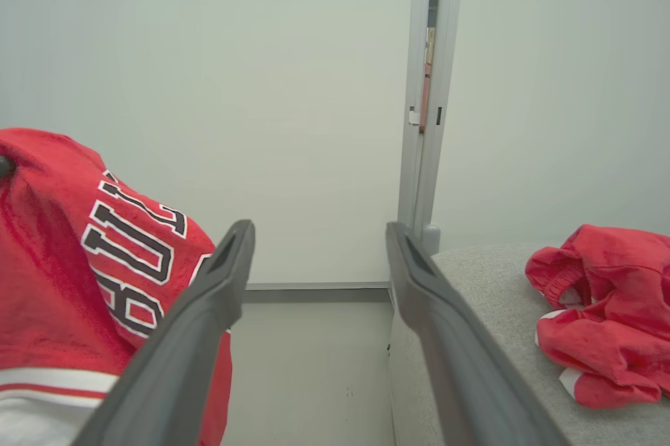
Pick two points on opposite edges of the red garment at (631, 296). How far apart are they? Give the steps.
Actual span ≈ 12.4 cm
Opposite edges: (631, 230), (633, 402)
Apparent span = √((633 - 631)² + (402 - 230)²) = 172 px
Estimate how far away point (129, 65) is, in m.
0.644
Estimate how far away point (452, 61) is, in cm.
62.1
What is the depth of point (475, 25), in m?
0.595
